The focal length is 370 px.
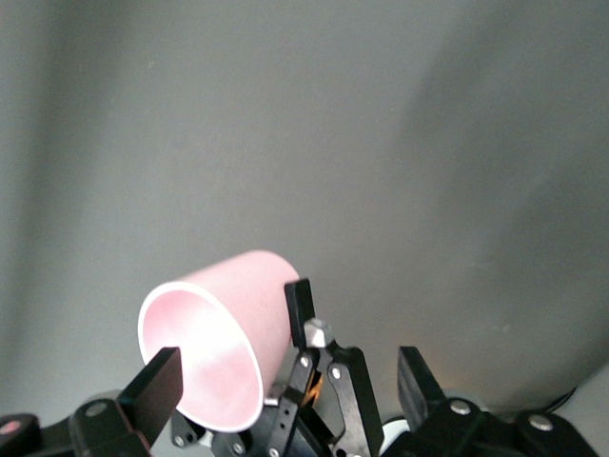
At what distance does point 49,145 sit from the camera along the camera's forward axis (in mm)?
593

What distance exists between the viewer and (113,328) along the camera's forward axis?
0.76m

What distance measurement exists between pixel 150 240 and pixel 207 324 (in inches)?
19.19

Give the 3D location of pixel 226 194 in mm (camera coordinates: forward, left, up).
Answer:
(605, 131, 58)

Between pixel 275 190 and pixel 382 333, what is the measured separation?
34.3 cm

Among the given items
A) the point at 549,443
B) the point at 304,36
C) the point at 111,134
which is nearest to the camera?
the point at 549,443

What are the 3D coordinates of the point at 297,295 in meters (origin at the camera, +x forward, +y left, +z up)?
(0.204, 0.005, -0.036)

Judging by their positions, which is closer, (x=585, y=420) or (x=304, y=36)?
(x=304, y=36)

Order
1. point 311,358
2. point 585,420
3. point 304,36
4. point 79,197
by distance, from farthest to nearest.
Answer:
point 585,420 → point 79,197 → point 304,36 → point 311,358

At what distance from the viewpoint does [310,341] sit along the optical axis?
20.7cm

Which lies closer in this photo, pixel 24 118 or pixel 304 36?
pixel 304 36

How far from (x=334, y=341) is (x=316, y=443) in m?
0.06

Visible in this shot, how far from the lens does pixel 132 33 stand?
20.08 inches

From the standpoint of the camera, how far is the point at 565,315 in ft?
2.13

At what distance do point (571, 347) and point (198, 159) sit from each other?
2.446 ft

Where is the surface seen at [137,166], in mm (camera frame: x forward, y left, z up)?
(596, 276, 104)

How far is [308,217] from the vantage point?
2.000 ft

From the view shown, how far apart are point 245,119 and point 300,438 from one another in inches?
17.77

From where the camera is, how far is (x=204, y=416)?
0.20 metres

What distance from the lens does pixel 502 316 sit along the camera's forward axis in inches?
25.99

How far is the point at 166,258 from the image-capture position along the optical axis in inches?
26.31

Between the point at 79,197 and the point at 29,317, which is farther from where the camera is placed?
the point at 29,317

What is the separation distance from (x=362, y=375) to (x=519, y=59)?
485 mm
